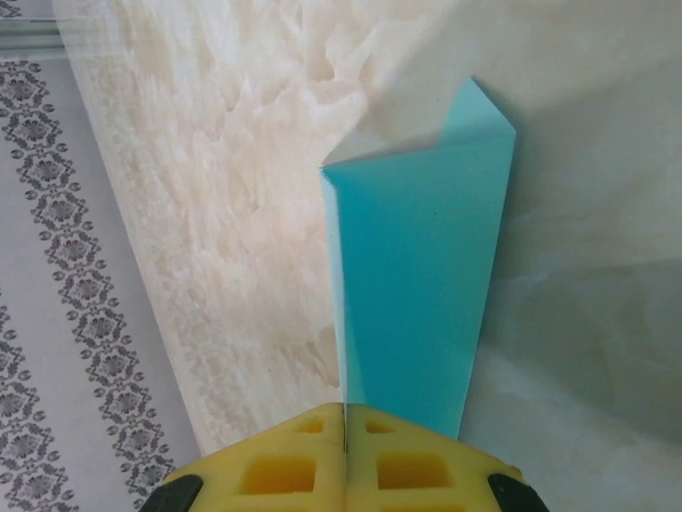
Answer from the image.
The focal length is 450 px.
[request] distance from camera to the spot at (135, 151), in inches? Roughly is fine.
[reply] 16 inches.
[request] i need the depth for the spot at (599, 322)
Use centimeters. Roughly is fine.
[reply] 8 centimeters.
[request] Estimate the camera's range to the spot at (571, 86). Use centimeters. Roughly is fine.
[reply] 8 centimeters.
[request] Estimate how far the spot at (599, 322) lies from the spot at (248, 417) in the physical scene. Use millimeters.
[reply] 302 millimeters.
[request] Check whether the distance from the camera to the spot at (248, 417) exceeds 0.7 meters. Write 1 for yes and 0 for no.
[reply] 0
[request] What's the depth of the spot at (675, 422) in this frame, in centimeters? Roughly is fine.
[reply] 8 centimeters.
